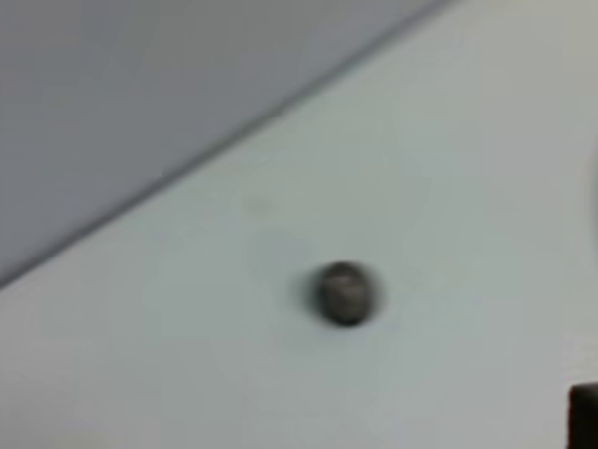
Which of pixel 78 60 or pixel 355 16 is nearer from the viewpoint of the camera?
pixel 78 60

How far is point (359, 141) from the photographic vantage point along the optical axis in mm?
410

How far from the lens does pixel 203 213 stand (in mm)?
401

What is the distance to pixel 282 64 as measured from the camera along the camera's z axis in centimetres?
40.5

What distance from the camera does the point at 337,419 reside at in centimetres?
36.0

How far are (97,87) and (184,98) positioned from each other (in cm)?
5.4

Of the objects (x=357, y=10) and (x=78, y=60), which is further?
(x=357, y=10)

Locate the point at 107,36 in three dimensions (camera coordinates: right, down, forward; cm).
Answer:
(-7.8, -7.6, 31.5)

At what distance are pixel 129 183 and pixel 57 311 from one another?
75 mm

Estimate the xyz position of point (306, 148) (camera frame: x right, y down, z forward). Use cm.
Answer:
(0.4, -4.1, 41.1)

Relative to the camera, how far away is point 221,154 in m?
0.413

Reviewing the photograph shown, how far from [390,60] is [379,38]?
0.016 metres

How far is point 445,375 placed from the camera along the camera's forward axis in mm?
365

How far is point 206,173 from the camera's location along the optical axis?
410 millimetres

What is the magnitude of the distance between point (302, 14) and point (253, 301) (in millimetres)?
146

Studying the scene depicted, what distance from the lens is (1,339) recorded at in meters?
0.385

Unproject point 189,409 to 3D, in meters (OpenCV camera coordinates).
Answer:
(-0.052, 0.088, 0.366)

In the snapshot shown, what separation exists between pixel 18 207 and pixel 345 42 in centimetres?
19.1

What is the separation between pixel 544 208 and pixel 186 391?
20.3 cm

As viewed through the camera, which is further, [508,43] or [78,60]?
[508,43]

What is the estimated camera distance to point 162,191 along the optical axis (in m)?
0.408
